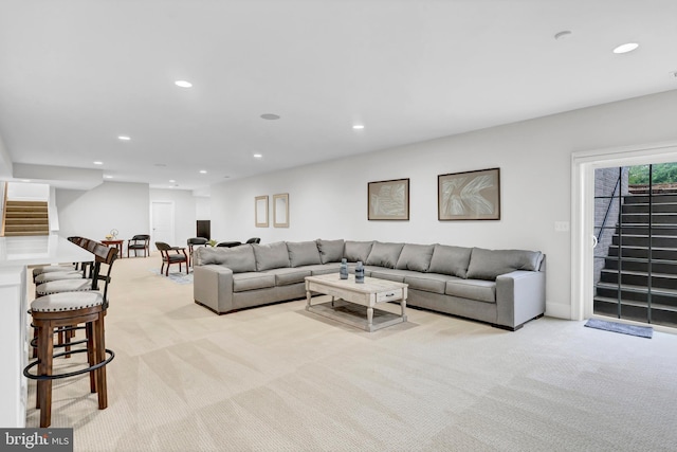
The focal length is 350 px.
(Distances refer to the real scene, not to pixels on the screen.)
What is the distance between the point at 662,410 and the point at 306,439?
2255 millimetres

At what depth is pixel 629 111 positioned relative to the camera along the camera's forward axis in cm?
372

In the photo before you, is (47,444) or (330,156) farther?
(330,156)

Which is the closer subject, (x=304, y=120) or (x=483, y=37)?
(x=483, y=37)

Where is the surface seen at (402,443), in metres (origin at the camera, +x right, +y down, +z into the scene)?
(0.35, 1.18, 1.91)

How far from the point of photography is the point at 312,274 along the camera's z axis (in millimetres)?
5488

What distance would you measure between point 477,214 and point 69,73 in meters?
4.87

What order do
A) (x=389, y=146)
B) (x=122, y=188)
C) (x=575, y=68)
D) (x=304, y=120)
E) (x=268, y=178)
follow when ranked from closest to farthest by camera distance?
(x=575, y=68)
(x=304, y=120)
(x=389, y=146)
(x=268, y=178)
(x=122, y=188)

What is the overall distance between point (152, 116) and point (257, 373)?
3.35 metres

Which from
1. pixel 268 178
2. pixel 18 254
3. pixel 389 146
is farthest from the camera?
pixel 268 178

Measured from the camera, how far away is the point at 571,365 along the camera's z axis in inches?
115

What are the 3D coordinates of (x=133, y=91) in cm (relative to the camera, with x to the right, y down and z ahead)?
(-202, -132, 345)

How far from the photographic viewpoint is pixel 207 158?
7.14 metres

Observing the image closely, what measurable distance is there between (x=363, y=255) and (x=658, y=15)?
4603 mm

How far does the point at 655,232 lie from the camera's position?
393cm

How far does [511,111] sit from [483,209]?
1.36m

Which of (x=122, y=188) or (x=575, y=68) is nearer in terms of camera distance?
(x=575, y=68)

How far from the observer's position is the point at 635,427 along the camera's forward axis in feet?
6.72

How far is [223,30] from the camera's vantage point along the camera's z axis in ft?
7.70

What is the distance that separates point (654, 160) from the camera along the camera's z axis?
374 centimetres

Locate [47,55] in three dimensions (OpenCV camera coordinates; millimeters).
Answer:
(-2250, -1315, 2703)

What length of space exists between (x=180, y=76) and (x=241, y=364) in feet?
8.41

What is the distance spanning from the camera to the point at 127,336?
12.0ft
